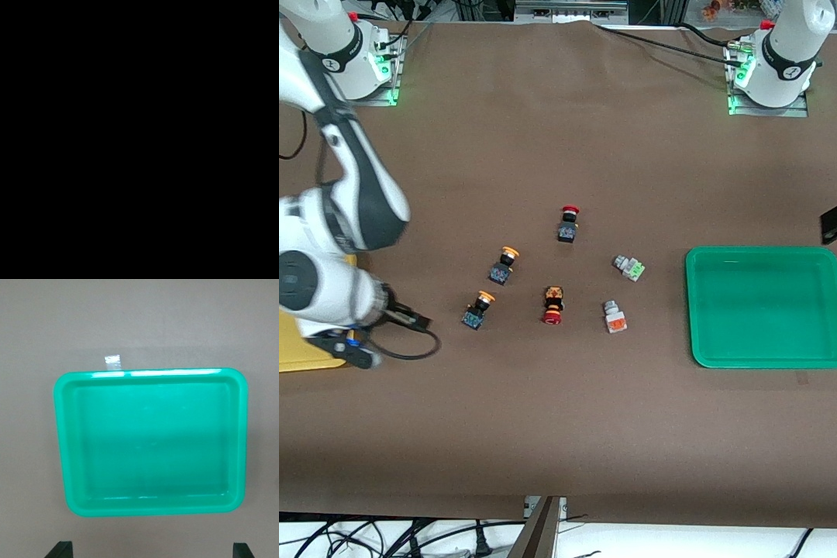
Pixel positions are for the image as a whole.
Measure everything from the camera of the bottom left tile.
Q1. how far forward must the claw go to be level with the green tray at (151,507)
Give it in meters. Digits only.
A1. 0.341

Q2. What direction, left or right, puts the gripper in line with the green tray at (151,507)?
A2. left

